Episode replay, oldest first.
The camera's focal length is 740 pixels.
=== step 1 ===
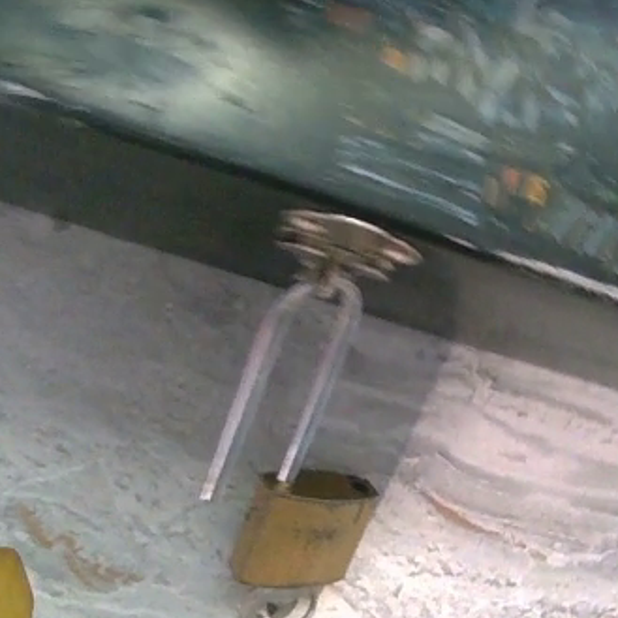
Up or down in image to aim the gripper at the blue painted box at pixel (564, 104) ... Up.
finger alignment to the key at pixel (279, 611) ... Left: 29mm, down: 77mm.
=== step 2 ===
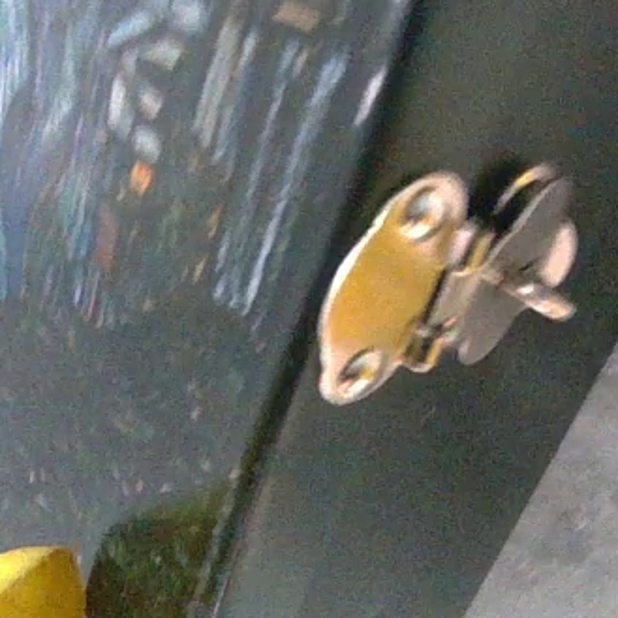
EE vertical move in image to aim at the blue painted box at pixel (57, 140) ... Up.
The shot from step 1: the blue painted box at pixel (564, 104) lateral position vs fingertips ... Right: 29mm.
